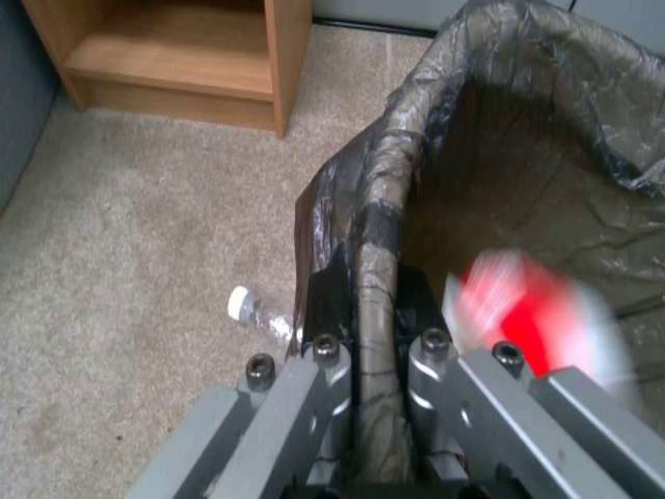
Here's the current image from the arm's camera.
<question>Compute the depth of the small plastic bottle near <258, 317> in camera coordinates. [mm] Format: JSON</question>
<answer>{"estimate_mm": 414}</answer>
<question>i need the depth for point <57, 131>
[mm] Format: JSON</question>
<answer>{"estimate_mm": 569}</answer>
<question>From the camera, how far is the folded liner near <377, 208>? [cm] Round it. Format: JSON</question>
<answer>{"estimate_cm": 12}</answer>
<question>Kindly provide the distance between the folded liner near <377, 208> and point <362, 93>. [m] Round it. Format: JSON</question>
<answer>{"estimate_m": 0.58}</answer>
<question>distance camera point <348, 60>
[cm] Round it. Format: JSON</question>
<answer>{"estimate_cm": 70}</answer>
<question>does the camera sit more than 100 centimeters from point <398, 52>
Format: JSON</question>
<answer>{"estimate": false}</answer>
